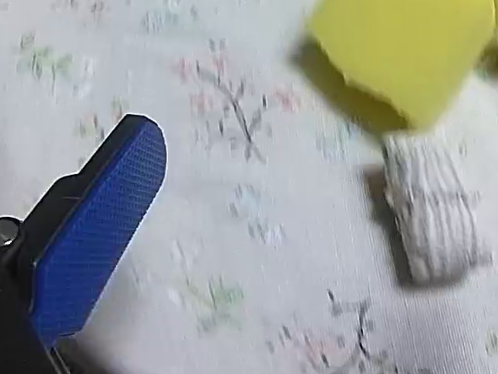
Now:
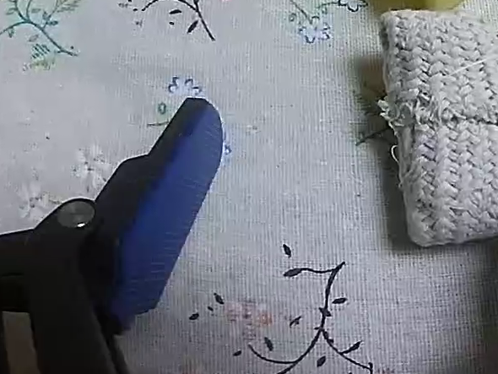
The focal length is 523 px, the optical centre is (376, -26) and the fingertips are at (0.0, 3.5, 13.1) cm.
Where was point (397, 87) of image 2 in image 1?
[396, 183]
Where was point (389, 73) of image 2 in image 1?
[390, 175]
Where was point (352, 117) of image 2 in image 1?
[366, 206]
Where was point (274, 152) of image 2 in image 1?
[315, 233]
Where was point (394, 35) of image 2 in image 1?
[391, 149]
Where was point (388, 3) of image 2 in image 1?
[383, 128]
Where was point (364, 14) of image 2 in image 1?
[367, 137]
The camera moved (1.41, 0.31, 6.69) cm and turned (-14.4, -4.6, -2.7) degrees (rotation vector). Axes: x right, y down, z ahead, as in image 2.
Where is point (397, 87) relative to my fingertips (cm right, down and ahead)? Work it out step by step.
Same point in image 1: (396, 183)
Lens distortion: too large to triangulate
Estimated depth ≈ 11.2 cm
Right of the camera = (x − centre x) × depth / focal length = (397 − 376) × 11.2 / 523 = 0.4 cm
Down from the camera = (y − centre y) × depth / focal length = (87 − (-26)) × 11.2 / 523 = 2.4 cm
Offset = (right, down, depth) − fingertips = (0.4, 2.4, 11.2) − (0.0, 3.5, 13.1) = (0.4, -1.1, -1.9) cm
Is that point where the fingertips would close? maybe
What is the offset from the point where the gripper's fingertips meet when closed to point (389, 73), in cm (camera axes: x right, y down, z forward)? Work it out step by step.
Same point in image 1: (390, 175)
Lens distortion: too large to triangulate
Estimated depth ≈ 11.5 cm
Right of the camera = (x − centre x) × depth / focal length = (389 − 376) × 11.5 / 523 = 0.3 cm
Down from the camera = (y − centre y) × depth / focal length = (73 − (-26)) × 11.5 / 523 = 2.2 cm
Offset = (right, down, depth) − fingertips = (0.3, 2.2, 11.5) − (0.0, 3.5, 13.1) = (0.3, -1.3, -1.6) cm
Is that point where the fingertips would close? maybe
